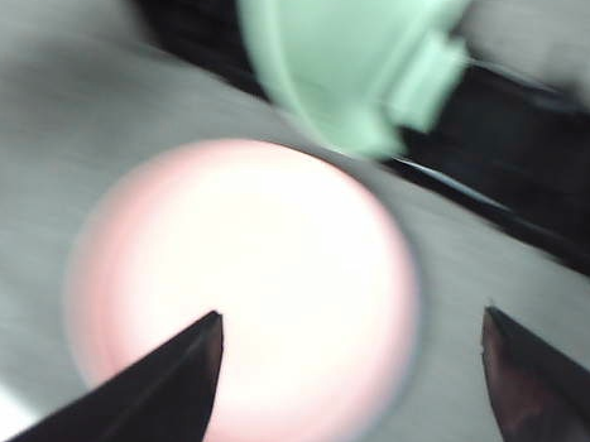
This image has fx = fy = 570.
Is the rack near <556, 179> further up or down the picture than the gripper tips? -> Up.
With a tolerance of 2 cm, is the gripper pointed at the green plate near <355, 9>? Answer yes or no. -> No.
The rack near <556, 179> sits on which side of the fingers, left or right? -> Right.
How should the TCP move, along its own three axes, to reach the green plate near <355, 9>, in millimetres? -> 3 mm right, 48 mm up, 285 mm forward.
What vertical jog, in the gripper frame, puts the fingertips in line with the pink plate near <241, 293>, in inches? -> 5.2 in down.
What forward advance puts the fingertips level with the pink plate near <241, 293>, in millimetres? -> 230 mm.
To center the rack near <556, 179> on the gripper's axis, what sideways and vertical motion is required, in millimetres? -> 139 mm right, 61 mm down.
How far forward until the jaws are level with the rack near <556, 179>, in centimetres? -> 26.0 cm.
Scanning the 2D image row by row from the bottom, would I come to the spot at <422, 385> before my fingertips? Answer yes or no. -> Yes.
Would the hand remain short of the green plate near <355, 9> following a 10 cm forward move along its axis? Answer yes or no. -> Yes.
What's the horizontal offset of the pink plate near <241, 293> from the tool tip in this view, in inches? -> 2.9 in left.
